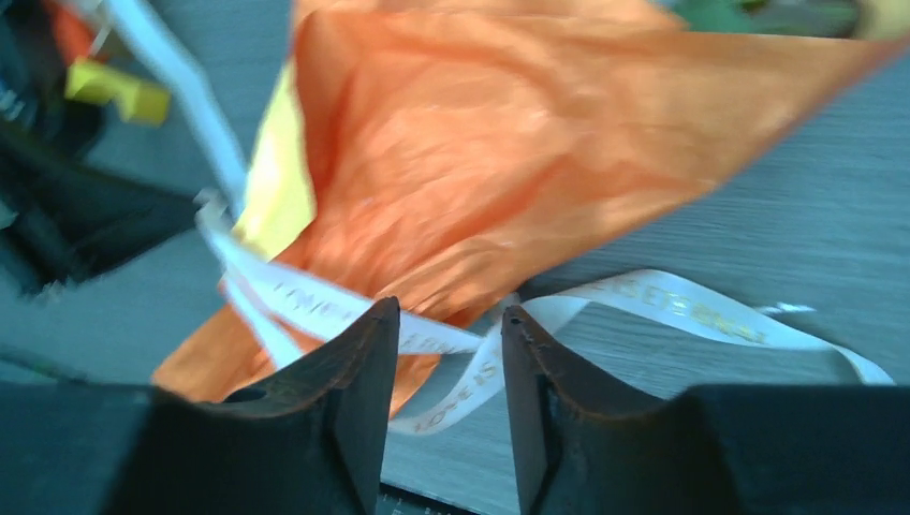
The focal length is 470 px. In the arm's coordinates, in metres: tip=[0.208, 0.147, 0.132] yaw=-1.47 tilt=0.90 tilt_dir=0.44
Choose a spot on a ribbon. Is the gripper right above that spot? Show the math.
Ribbon: pixel (269, 290)
Spot straight below the gripper: (510, 289)
Gap right in the image ≈ -0.112 m
Gap up in the image ≈ -0.002 m
Image right, in the arm's axes = (cos(yaw), sin(yaw)) = (cos(-1.47), sin(-1.47)) = (0.101, -0.995)
Image up, in the arm's axes = (-sin(yaw), cos(yaw)) = (0.995, 0.101)
Move = gap right × image right + gap up × image up = -0.112 × (0.101, -0.995) + (-0.002) × (0.995, 0.101) = (-0.013, 0.111) m
Goal = tip + move = (0.208, 0.147) + (-0.013, 0.111) = (0.195, 0.258) m
Distance to move = √((-0.013)² + 0.111²) = 0.112 m
Lined up (within 0.02 m)? 0.112 ≥ 0.02, so no
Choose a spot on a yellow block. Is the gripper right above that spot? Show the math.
Yellow block: pixel (99, 85)
Spot straight below the gripper: (510, 289)
Gap right in the image ≈ -0.328 m
Gap up in the image ≈ 0.139 m
Image right, in the arm's axes = (cos(yaw), sin(yaw)) = (cos(-1.47), sin(-1.47)) = (0.101, -0.995)
Image up, in the arm's axes = (-sin(yaw), cos(yaw)) = (0.995, 0.101)
Move = gap right × image right + gap up × image up = -0.328 × (0.101, -0.995) + 0.139 × (0.995, 0.101) = (0.105, 0.340) m
Goal = tip + move = (0.208, 0.147) + (0.105, 0.340) = (0.313, 0.487) m
Distance to move = √(0.105² + 0.340²) = 0.356 m
Lined up (within 0.02 m)? 0.356 ≥ 0.02, so no
